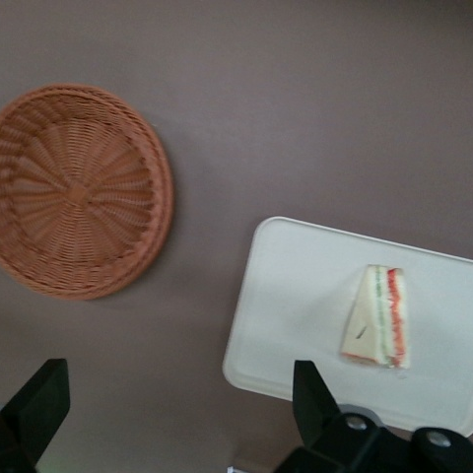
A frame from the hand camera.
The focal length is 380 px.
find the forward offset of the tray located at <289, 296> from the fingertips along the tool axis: 38.6 cm.
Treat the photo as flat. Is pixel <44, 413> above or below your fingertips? Below.
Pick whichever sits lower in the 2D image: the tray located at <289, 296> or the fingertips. The fingertips.
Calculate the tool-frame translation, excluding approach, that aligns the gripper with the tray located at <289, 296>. 12.7 cm right, 9.3 cm down.
